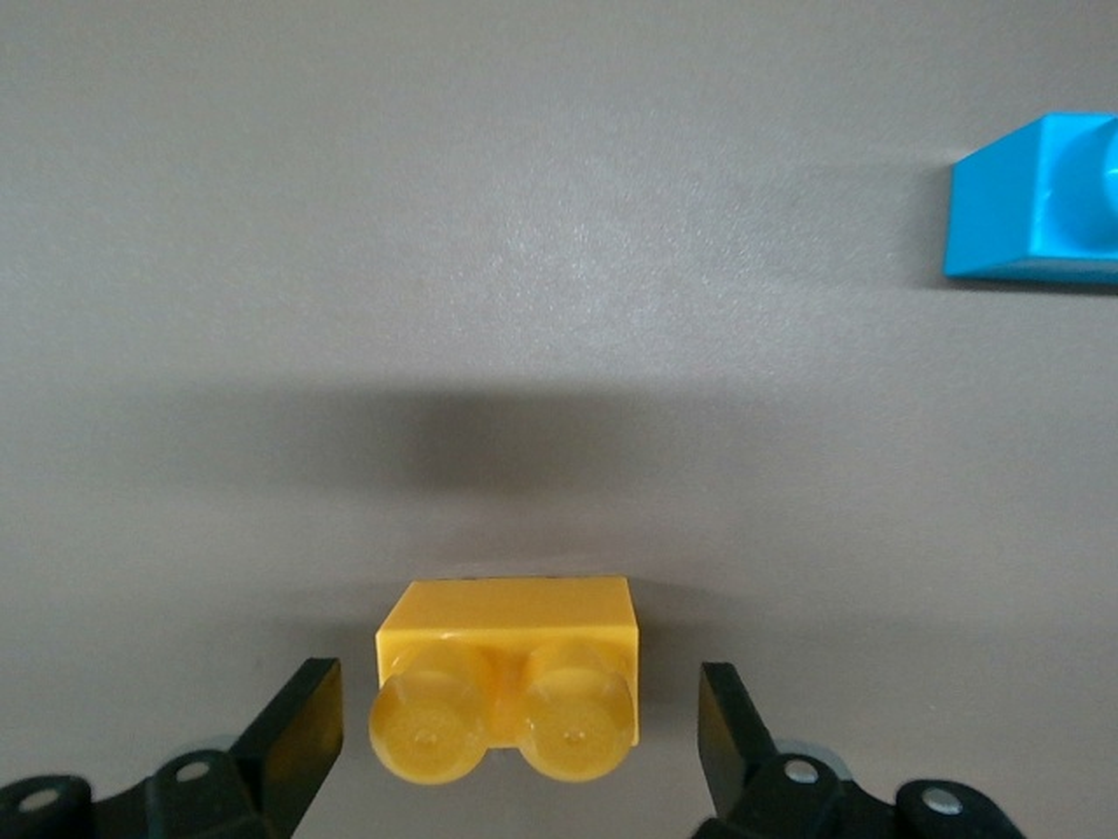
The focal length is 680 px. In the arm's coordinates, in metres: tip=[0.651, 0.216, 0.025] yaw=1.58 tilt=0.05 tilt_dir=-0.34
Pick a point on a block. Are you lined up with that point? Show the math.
Block: pixel (510, 663)
Spot straight below the gripper: (521, 683)
Error right in the picture: about -0.002 m
Error up in the picture: about 0.008 m
Picture right, in the arm's axes = (cos(yaw), sin(yaw)) = (cos(1.58), sin(1.58)) = (-0.009, 1.000)
Picture up, in the arm's axes = (-sin(yaw), cos(yaw)) = (-1.000, -0.009)
Move = error right * picture right + error up * picture up = -0.002 * (-0.009, 1.000) + 0.008 * (-1.000, -0.009) = (-0.008, -0.002) m
Goal = tip + move = (0.651, 0.216) + (-0.008, -0.002) = (0.643, 0.214) m
Distance to move = sqrt((-0.008)^2 + (-0.002)^2) = 0.008 m
Lined up (within 0.02 m)? 0.008 < 0.02, so yes
